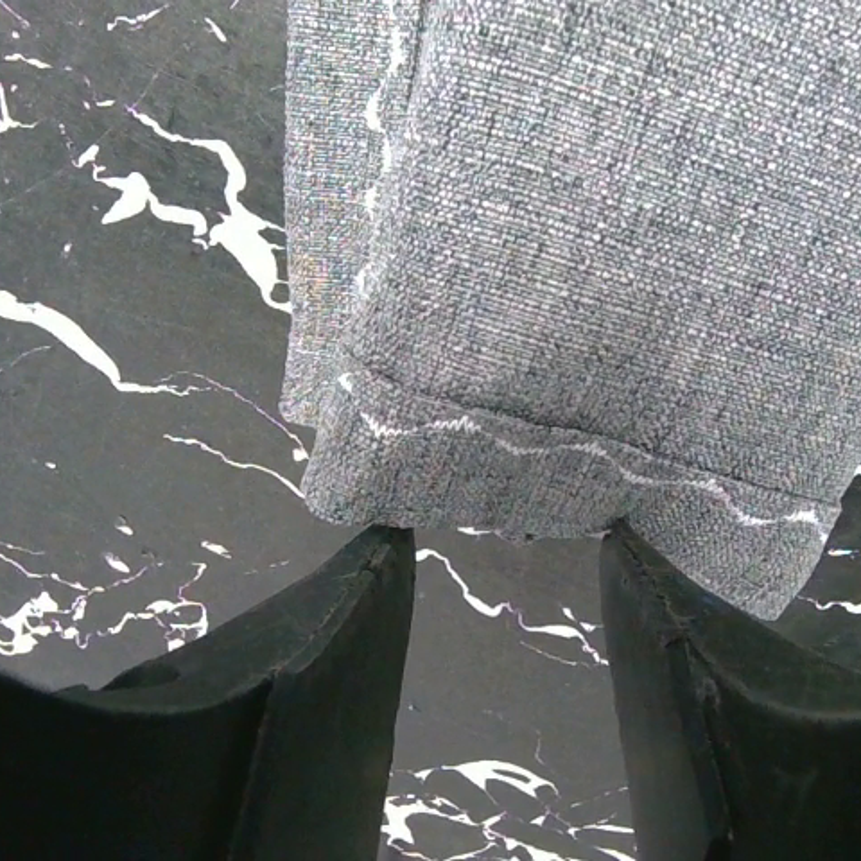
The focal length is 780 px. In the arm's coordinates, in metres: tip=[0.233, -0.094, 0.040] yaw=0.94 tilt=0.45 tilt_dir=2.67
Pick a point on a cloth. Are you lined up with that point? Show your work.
Cloth: pixel (643, 201)
Where the gripper would land: (514, 463)
Error right in the picture ≈ 0.021 m
Error up in the picture ≈ 0.063 m
Picture right, in the arm's axes = (cos(yaw), sin(yaw)) = (cos(0.94), sin(0.94)) = (0.590, 0.808)
Picture up, in the arm's axes = (-sin(yaw), cos(yaw)) = (-0.808, 0.590)
Move = error right × picture right + error up × picture up = 0.021 × (0.590, 0.808) + 0.063 × (-0.808, 0.590) = (-0.039, 0.054) m
Goal = tip + move = (0.233, -0.094) + (-0.039, 0.054) = (0.194, -0.040) m
Distance to move = √((-0.039)² + 0.054²) = 0.067 m
Lined up (within 0.02 m)? 0.067 ≥ 0.02, so no
